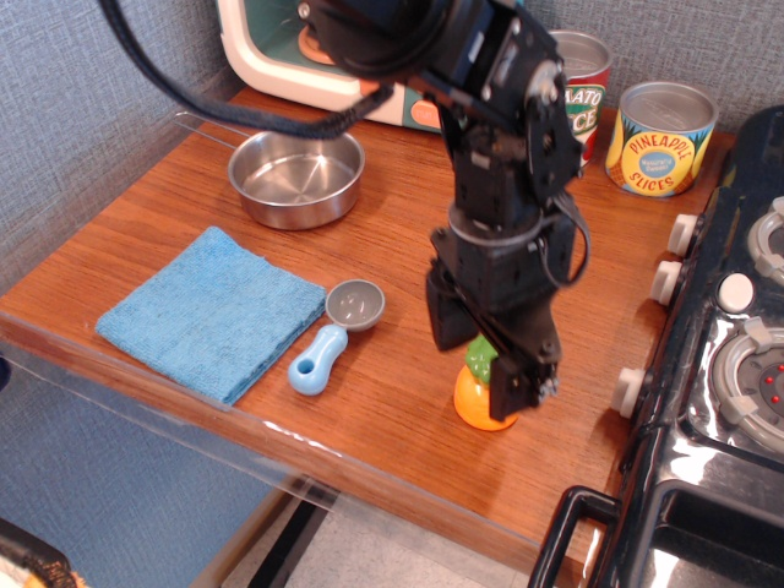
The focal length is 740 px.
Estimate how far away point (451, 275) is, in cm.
37.8
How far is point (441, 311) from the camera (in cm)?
38.7
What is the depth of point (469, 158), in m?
0.292
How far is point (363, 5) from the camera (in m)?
0.181
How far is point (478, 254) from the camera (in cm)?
32.0
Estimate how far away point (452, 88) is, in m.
0.231
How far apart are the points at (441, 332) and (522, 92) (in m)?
0.171
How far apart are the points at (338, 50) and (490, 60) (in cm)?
5.1
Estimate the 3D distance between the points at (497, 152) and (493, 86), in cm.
5.3
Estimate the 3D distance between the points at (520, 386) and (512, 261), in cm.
5.9
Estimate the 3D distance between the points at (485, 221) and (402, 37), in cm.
12.6
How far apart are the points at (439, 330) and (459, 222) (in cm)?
9.7
